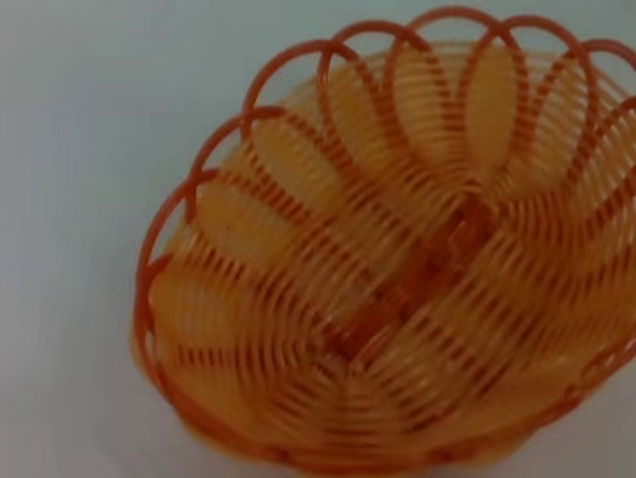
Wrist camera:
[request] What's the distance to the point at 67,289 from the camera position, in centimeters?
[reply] 33.5 centimeters.
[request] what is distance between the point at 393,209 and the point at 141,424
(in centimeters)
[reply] 10.3 centimeters.
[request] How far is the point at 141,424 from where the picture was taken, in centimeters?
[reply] 30.7 centimeters.
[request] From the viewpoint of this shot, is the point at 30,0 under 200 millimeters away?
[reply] No.
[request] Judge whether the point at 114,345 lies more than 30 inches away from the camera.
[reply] No.
